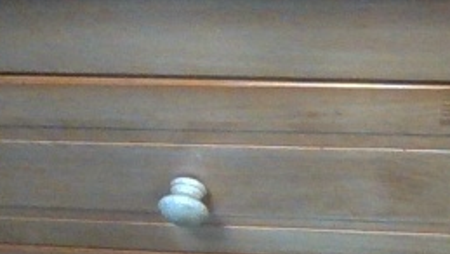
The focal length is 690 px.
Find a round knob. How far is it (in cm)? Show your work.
Pixel: (181, 207)
Edges: (184, 178), (184, 225)
Apparent size = 225 − 178 = 47 px
Actual size ≈ 2.3 cm
Distance from the camera = focal length × actual size / apparent size = 690 × 2.3 / 47 = 33.8 cm
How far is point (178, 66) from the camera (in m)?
0.277
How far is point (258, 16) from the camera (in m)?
0.251
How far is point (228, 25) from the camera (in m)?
0.256
